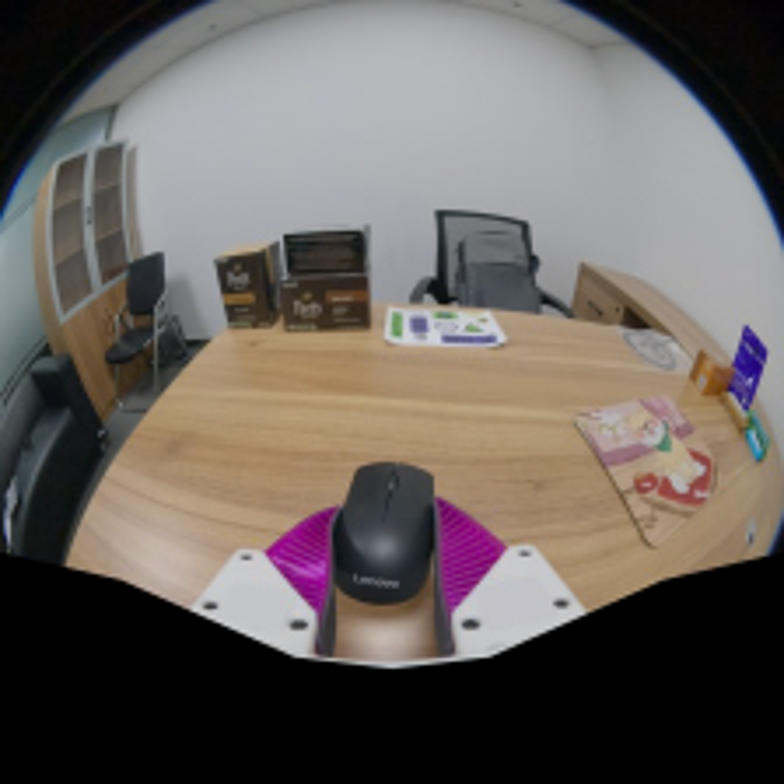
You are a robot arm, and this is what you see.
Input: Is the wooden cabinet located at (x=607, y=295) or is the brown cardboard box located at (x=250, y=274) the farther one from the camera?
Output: wooden cabinet
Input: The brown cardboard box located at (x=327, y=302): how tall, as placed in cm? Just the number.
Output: 8.8
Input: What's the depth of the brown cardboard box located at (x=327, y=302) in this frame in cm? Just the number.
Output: 47.3
